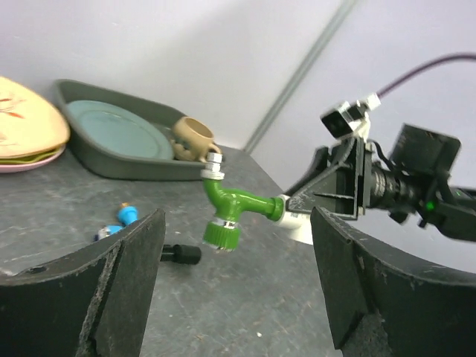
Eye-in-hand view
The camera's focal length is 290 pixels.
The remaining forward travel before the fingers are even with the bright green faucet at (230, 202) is 10.1 centimeters.
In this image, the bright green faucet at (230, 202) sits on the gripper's left.
